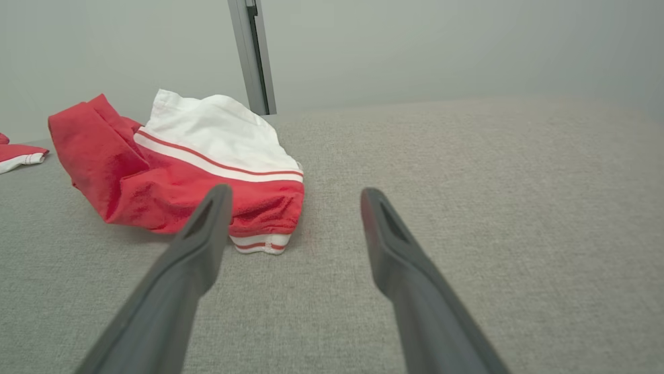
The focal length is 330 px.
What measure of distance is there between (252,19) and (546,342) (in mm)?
733

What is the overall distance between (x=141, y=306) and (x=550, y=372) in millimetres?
202

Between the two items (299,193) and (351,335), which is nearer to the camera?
(351,335)

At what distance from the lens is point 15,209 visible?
305 mm

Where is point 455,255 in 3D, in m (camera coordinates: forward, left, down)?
(0.236, -0.084, 0.047)

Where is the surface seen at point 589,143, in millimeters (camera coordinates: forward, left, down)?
(354, -263, -45)

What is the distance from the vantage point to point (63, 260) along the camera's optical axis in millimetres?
244

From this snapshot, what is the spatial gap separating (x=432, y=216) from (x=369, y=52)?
553 millimetres

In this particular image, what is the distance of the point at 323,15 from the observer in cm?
67.5

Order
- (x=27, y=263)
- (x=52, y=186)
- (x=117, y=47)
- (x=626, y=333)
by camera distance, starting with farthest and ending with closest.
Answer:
(x=117, y=47)
(x=52, y=186)
(x=27, y=263)
(x=626, y=333)

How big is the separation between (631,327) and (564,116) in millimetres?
295

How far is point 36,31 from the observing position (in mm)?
661

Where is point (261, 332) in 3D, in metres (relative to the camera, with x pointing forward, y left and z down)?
(0.196, 0.042, 0.087)

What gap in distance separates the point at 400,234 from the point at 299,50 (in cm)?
70.5

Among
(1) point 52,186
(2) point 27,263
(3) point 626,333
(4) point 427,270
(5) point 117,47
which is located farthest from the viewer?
(5) point 117,47

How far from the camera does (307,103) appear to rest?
784 millimetres

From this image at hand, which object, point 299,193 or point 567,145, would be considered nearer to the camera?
point 299,193

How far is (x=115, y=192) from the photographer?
233 mm

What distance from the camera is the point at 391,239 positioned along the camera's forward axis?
0.087 m

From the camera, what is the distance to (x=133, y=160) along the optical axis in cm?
24.3

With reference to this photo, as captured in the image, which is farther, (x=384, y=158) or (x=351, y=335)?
(x=384, y=158)

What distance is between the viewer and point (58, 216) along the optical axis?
0.291 meters

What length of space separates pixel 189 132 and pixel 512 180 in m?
0.292
